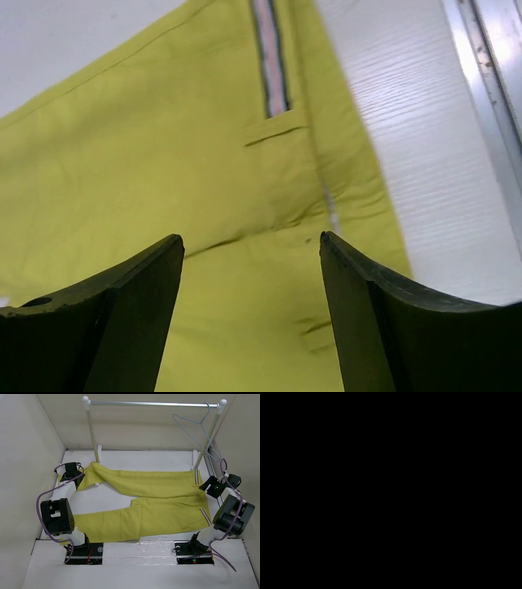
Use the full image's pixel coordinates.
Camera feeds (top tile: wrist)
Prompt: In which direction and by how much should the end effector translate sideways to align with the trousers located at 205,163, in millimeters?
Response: left 43

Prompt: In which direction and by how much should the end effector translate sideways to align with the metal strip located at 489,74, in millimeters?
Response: right 157

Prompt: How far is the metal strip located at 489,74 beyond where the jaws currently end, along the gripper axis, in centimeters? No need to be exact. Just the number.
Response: 12

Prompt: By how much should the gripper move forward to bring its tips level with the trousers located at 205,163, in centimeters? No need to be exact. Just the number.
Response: 12

